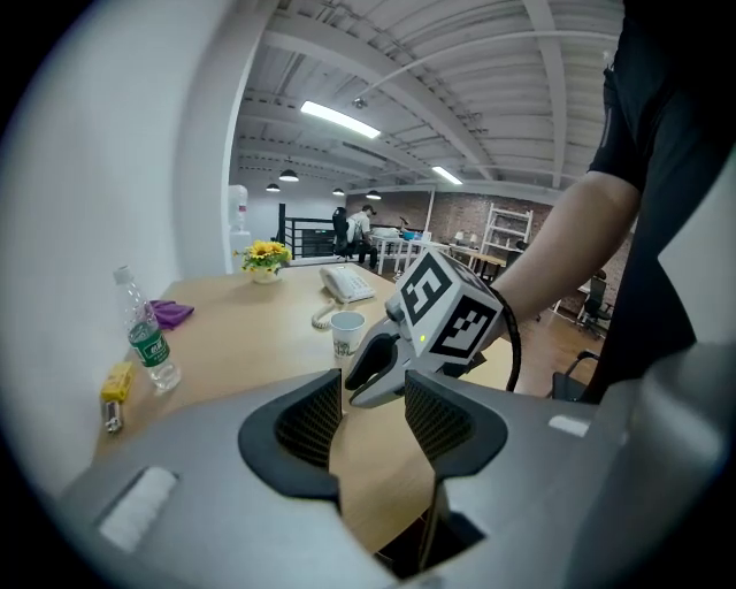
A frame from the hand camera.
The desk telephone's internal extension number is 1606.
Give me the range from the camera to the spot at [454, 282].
About 11.3 cm from the camera.

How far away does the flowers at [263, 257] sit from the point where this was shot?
Its depth is about 60.5 cm.

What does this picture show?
It shows a fisheye view of an office with a wooden table holding various items, gripper jaws in the foreground and a person's arm reaching in from the right.

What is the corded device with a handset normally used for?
It is normally used for making and receiving phone calls.

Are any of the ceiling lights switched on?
Yes, they are.

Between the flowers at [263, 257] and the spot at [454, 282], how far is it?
Around 68.7 cm.

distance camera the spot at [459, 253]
Somewhere near 449.0 cm.

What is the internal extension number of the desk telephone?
The desk telephone's internal extension number is 1606.

